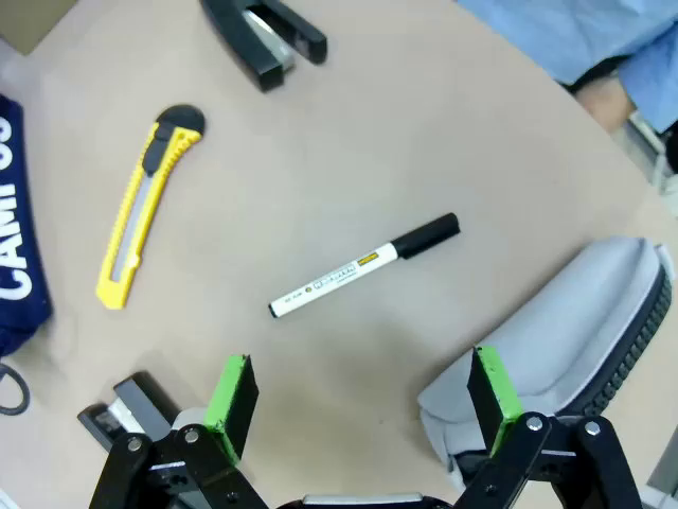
[INFO] the black-capped marker pen located at <363, 267> z distance from camera: 25.0cm
[INFO] the grey pouch located at <572, 329> compared to pixel <581, 202>, nearer: the grey pouch located at <572, 329>
[INFO] pixel <81, 148> distance from viewpoint: 23.7cm
[INFO] estimated depth of the knife located at <143, 202>: 23.7cm
[INFO] depth at pixel <317, 297>: 24.7cm
[INFO] distance from camera to pixel <48, 282>: 22.5cm
[INFO] viewer distance to pixel <219, 218>: 24.6cm
